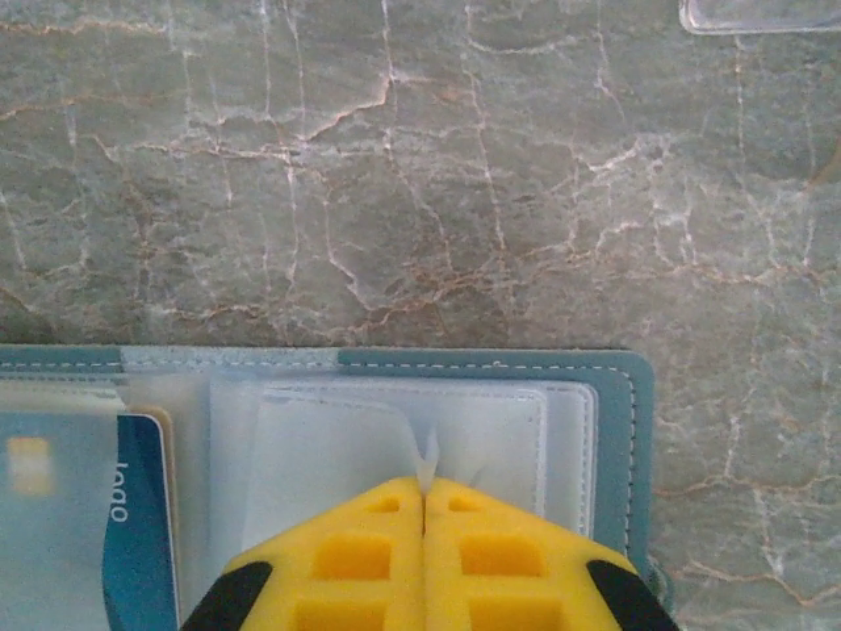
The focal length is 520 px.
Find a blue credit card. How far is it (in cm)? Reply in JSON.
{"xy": [138, 568], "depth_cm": 9.5}
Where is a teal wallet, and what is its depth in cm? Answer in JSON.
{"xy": [272, 434], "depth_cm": 9.9}
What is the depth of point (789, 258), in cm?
9.2
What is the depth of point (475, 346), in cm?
9.8
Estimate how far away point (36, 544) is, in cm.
9.6
